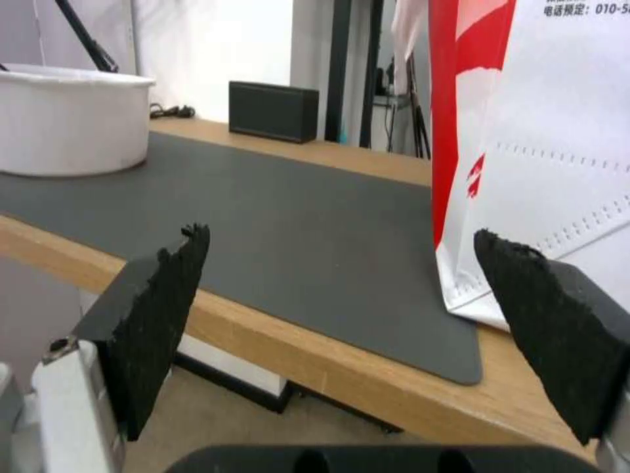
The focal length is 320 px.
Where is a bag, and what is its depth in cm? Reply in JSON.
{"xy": [530, 74], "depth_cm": 20.1}
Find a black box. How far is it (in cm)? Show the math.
Pixel: (266, 110)
Edges: (229, 107), (317, 117)
Size in pixels = √((317 − 229)² + (117 − 107)²) = 89 px
True size ≈ 22.4 cm
Depth = focal length × true size / size in pixels = 320 × 22.4 / 89 = 80.5 cm
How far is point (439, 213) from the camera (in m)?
0.260
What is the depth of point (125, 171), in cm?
49.4
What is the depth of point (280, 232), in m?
0.371
